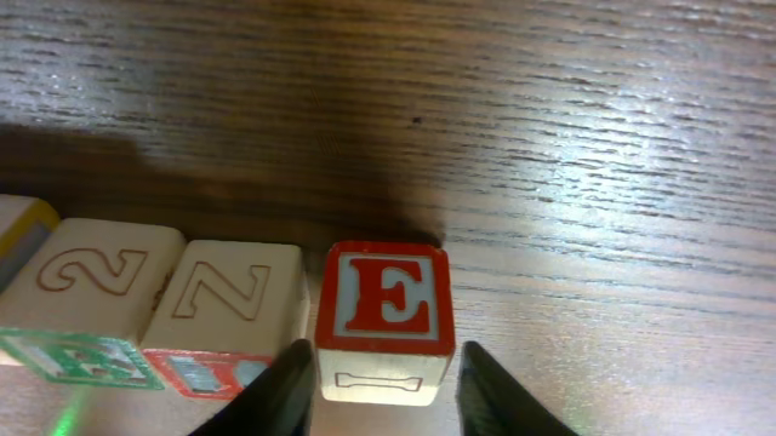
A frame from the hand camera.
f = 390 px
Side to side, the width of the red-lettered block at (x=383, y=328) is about 29 millimeters.
